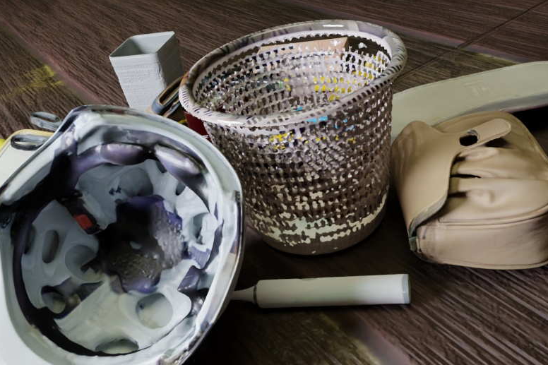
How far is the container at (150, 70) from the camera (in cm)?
106.8
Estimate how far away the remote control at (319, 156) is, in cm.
81.3
